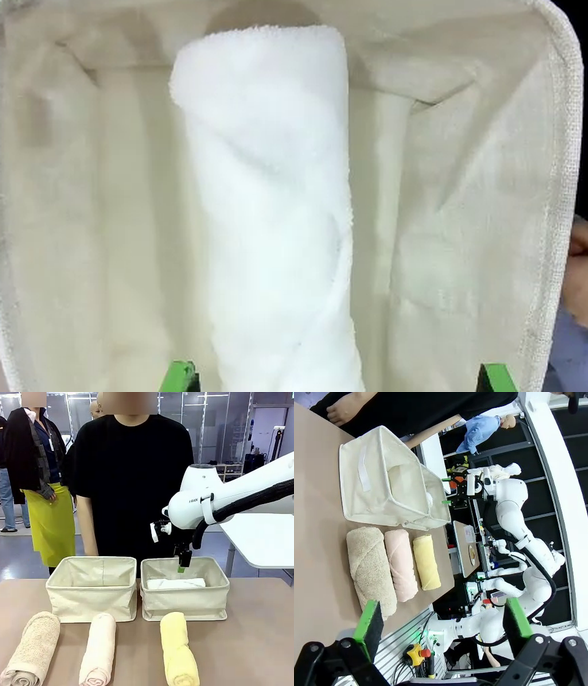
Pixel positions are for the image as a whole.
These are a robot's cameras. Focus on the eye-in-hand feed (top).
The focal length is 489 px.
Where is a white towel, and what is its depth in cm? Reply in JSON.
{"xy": [271, 218], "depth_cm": 19.2}
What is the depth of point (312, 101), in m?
0.183
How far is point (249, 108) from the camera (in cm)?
17.6
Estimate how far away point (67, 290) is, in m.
0.200
